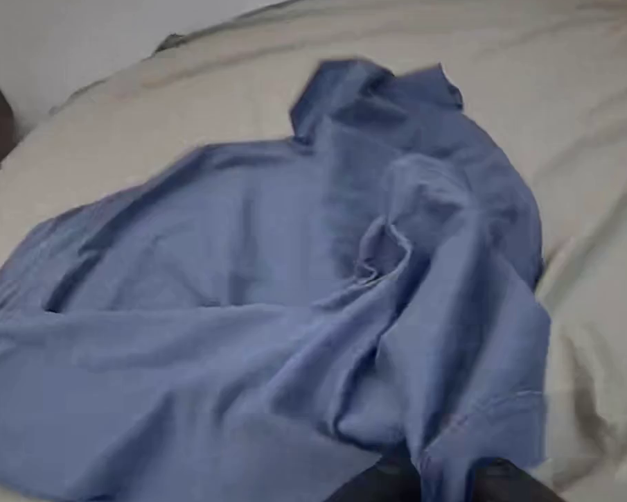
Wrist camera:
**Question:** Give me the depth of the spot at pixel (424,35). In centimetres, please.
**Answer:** 51.7 centimetres

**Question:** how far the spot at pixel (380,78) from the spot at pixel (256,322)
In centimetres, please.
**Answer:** 23.4 centimetres

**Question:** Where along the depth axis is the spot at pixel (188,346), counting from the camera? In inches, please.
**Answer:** 9.1 inches

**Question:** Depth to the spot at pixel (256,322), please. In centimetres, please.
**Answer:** 22.1 centimetres

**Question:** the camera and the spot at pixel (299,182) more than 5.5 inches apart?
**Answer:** Yes

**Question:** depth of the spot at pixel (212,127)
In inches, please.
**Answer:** 19.6 inches

